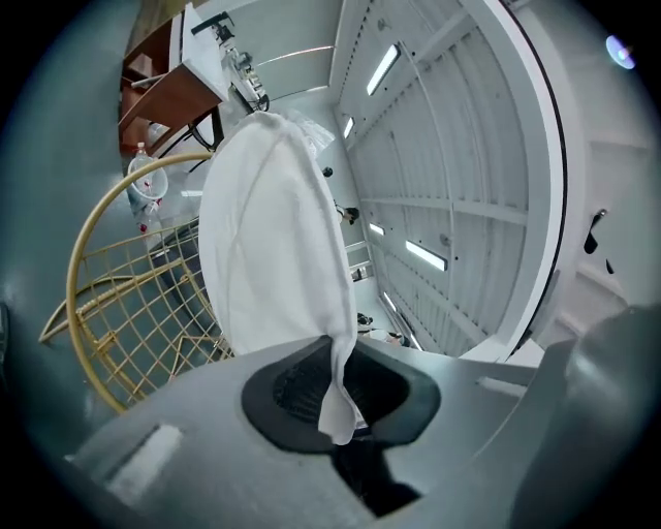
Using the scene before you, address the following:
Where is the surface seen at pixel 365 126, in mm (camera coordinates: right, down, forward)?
(830, -3391, 3179)

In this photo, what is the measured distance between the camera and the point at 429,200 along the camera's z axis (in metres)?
2.27

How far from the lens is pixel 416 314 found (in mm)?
4386

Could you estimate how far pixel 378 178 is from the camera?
401.0cm

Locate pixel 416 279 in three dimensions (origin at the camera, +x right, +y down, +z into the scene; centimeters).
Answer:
(216.4, 48.4, 369.3)

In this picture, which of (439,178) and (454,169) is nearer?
(454,169)

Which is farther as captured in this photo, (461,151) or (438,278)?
(438,278)

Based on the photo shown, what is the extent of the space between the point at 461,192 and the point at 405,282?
132.44 inches

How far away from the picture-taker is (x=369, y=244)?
19.724ft

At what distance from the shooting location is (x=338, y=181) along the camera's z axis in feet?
17.72

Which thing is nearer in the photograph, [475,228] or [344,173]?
[475,228]

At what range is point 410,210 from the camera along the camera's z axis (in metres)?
3.11

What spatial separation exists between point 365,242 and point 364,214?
1083 millimetres

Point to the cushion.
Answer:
[269, 238]

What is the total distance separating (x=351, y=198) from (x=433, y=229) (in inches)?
147.59

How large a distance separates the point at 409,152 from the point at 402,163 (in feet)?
1.21

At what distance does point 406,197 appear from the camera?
3035mm

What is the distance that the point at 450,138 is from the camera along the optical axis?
4.547 ft
